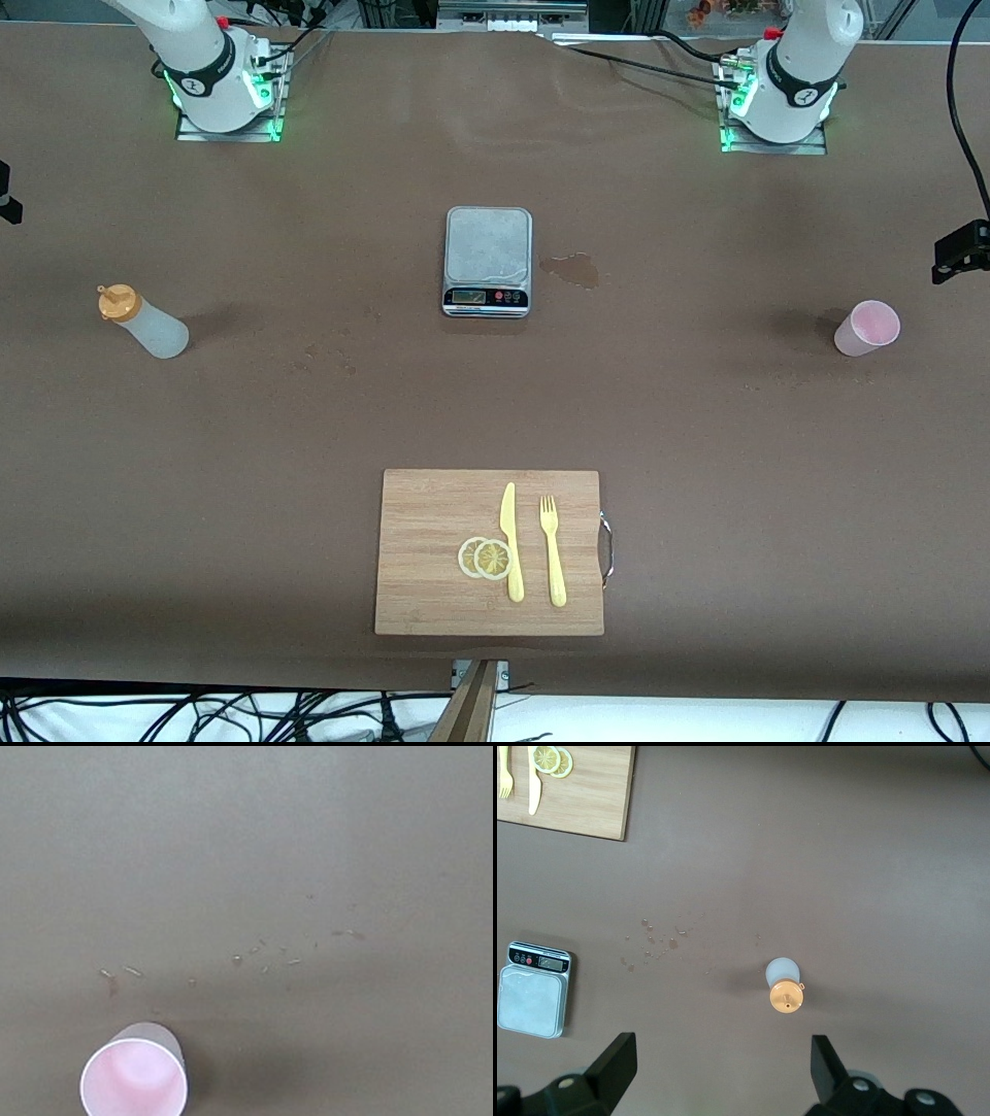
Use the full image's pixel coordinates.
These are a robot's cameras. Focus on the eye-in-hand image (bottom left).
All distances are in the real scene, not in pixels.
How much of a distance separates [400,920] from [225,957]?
0.146m

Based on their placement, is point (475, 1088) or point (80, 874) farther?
point (475, 1088)

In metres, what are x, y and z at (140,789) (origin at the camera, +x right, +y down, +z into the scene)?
(-0.083, -0.109, 0.505)

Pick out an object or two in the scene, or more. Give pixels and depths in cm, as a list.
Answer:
- cup [134,1088]: 51.9 cm

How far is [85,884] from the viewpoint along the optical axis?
51.2cm

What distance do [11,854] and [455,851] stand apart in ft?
1.161

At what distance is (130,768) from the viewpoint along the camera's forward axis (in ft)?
1.646

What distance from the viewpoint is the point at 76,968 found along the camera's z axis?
1.710 feet

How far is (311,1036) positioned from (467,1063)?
13.6 cm

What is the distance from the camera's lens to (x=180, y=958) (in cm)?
52.5

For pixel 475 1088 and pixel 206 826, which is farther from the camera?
pixel 475 1088

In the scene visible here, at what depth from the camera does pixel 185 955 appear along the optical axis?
1.721 feet

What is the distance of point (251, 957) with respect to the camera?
52.7cm

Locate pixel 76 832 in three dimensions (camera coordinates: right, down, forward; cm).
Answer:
(-13.4, -7.7, 50.6)

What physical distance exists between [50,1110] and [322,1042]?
0.239 m

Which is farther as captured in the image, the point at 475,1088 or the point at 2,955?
the point at 475,1088

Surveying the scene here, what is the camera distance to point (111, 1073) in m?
0.510

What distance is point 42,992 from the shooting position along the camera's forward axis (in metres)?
0.523
